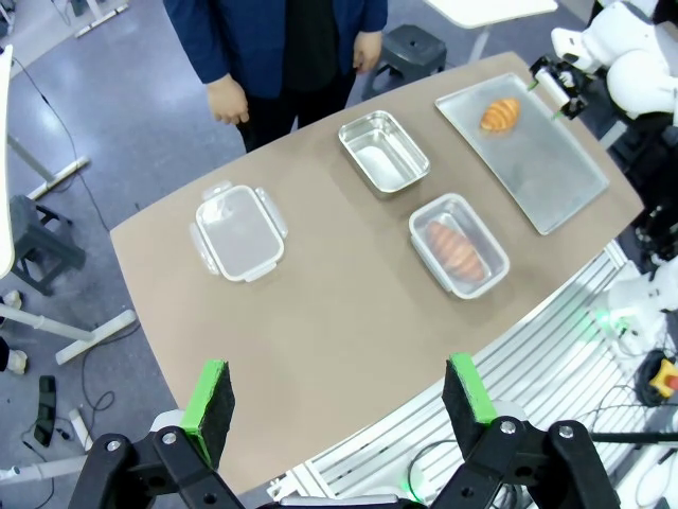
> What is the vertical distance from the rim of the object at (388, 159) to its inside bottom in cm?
5 cm
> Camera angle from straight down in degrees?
20 deg
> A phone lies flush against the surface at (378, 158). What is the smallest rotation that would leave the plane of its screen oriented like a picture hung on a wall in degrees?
89 deg
